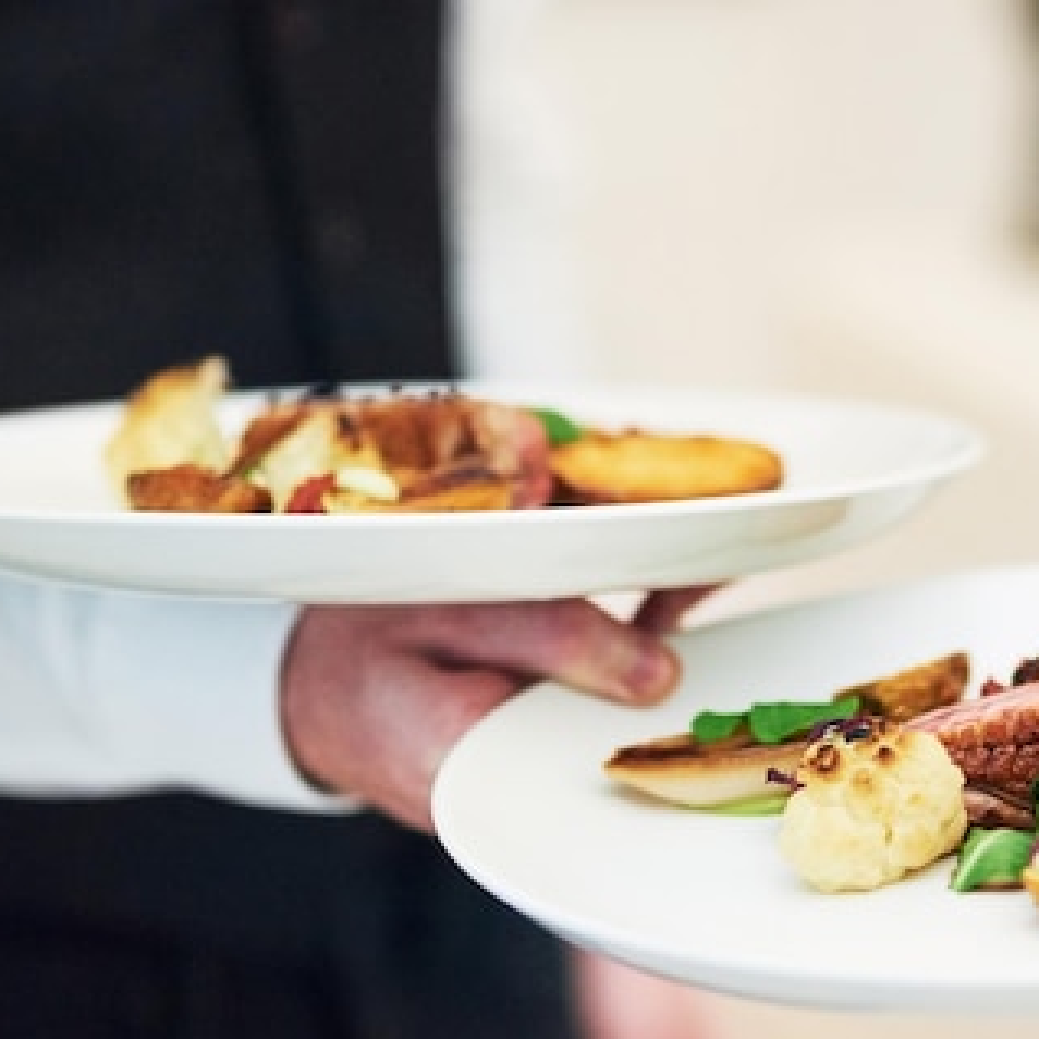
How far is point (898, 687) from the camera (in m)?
0.650
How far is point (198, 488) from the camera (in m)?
0.633
